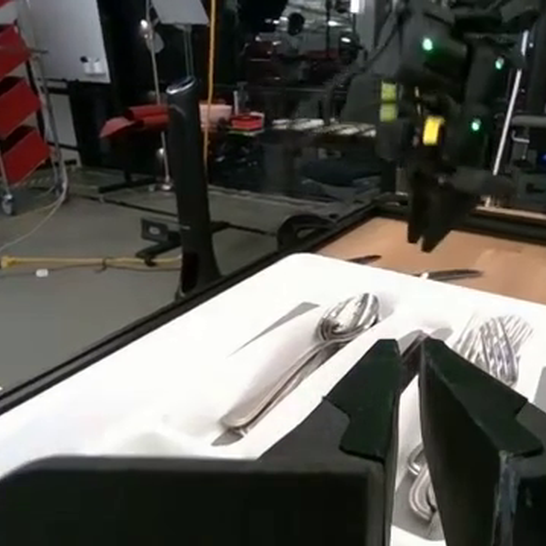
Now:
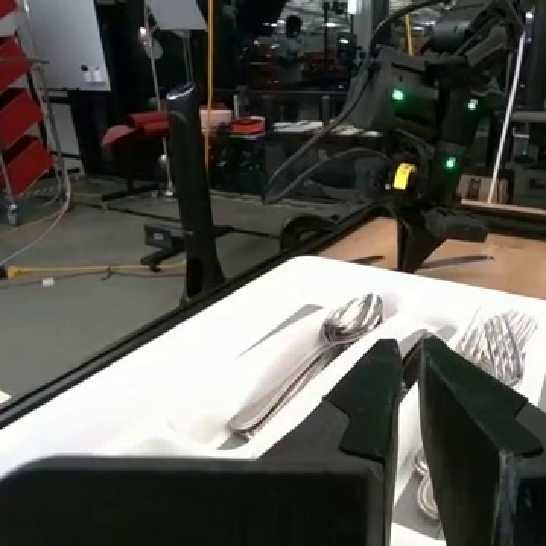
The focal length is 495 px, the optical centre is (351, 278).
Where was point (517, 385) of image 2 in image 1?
[513, 387]
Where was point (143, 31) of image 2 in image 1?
[144, 23]
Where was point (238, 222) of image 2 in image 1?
[235, 219]
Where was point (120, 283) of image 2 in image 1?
[115, 276]
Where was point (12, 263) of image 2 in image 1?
[6, 253]
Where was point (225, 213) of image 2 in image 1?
[223, 209]
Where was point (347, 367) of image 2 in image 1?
[346, 366]
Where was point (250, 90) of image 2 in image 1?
[250, 86]
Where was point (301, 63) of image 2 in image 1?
[303, 60]
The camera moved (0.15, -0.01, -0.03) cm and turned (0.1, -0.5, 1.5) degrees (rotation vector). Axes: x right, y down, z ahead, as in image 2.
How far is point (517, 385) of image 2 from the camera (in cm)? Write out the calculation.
Same point in image 1: (513, 387)
Lens distortion: small
Without the rotation = (513, 387) rotated by (-0.1, 0.5, -1.5) degrees = (521, 384)
Disparity in x = 521 - 517 = 4 px, too small to triangulate
Depth: about 35.5 cm
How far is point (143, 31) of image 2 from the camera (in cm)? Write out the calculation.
Same point in image 1: (144, 23)
Lens distortion: small
Without the rotation = (144, 23) rotated by (-0.1, 0.5, -1.5) degrees = (143, 30)
Disparity in y = 30 - 31 = -1 px, too small to triangulate
Depth: about 391.6 cm
